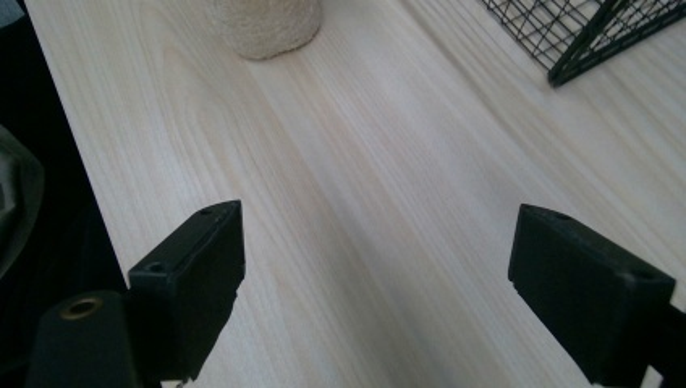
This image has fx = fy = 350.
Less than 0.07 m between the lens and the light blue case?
can't see any light blue case
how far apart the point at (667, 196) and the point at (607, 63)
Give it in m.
0.075
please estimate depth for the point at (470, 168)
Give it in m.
0.177
